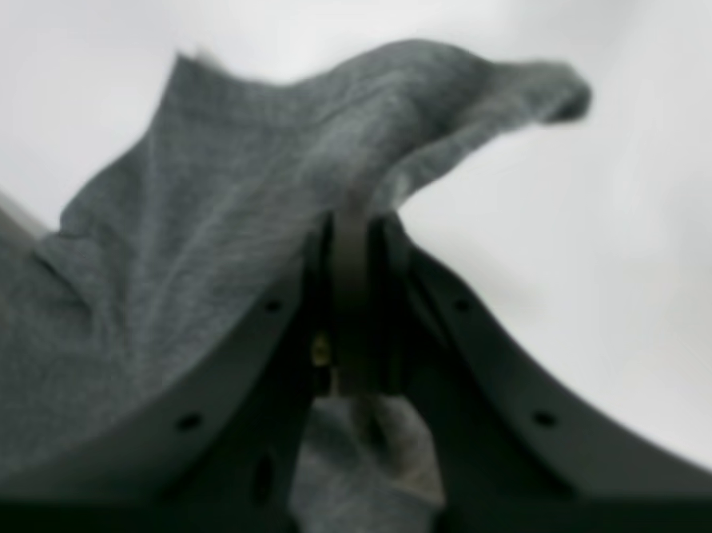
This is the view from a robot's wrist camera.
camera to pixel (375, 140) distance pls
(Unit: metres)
Roughly 0.146 metres from the viewpoint.
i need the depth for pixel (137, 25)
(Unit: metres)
I'd estimate 0.189 metres.
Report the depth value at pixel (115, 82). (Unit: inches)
It's about 7.3 inches away.
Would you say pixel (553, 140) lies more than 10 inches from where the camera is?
no
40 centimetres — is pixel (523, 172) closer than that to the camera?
yes
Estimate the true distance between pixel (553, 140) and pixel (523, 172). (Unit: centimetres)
roughly 1.6 centimetres
